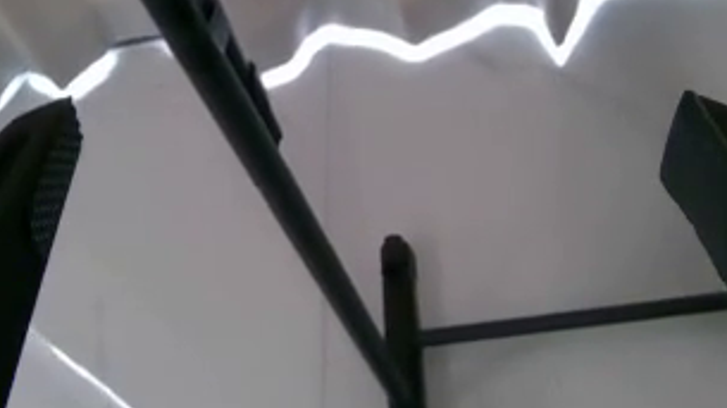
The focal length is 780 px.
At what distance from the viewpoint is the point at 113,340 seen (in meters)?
0.929

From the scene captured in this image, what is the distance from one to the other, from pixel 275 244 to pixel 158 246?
0.516 ft

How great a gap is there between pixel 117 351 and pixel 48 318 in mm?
117

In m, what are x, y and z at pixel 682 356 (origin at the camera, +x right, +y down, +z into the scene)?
(0.315, 0.150, 0.803)

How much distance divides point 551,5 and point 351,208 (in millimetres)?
362

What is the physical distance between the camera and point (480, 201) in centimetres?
93.6

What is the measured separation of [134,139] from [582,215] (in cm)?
61.3

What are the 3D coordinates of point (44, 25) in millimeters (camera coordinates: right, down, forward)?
(-445, -248, 1027)

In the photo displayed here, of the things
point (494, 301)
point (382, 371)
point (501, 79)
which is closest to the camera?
point (382, 371)

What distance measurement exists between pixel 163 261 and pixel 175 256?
0.054 feet

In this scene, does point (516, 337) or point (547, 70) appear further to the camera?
point (547, 70)

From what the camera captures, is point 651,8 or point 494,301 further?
point 651,8

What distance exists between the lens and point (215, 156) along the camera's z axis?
1.040 meters

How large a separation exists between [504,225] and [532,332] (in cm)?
13.4

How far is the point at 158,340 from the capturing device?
0.916 m

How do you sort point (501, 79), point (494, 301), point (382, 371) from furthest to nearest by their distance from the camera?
point (501, 79), point (494, 301), point (382, 371)

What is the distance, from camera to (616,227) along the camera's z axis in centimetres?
88.6

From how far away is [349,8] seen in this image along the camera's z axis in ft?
3.398

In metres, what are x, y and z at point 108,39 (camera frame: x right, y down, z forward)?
(-0.358, -0.230, 1.044)

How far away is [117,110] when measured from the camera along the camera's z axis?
3.657 feet

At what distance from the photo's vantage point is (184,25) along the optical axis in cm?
38.0

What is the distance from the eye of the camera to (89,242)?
3.316 ft
